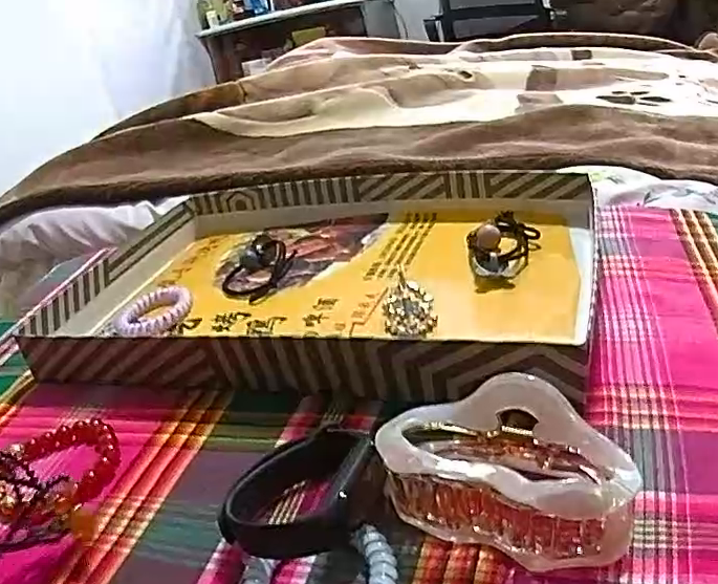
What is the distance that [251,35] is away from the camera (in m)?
2.665

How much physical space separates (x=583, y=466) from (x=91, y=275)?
1.166 feet

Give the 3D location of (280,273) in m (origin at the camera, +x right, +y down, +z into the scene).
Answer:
(-0.050, -0.013, 0.420)

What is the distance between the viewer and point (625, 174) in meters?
0.658

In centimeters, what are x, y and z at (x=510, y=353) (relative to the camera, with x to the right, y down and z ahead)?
(6.0, 2.2, 25.1)

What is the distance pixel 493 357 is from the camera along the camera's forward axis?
10.04 inches

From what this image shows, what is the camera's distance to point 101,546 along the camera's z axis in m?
0.230

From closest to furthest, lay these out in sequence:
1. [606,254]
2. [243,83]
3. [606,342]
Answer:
[606,342] < [606,254] < [243,83]

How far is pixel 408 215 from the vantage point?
0.484 meters

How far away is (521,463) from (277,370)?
135 mm

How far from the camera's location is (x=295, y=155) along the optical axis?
89.3cm

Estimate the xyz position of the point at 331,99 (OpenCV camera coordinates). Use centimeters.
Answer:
(-3.6, -33.6, 108.6)

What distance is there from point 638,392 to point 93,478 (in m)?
0.247

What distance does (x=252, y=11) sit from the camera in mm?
2584

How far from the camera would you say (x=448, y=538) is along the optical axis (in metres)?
0.209

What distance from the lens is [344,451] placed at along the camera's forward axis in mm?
247

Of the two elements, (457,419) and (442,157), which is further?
(442,157)

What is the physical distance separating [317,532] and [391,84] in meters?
1.057

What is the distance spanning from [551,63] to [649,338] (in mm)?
1303

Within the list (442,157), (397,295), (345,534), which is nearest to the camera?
(345,534)

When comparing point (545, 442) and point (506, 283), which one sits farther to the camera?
point (506, 283)

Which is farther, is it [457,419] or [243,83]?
[243,83]

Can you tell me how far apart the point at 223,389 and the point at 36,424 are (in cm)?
11.6
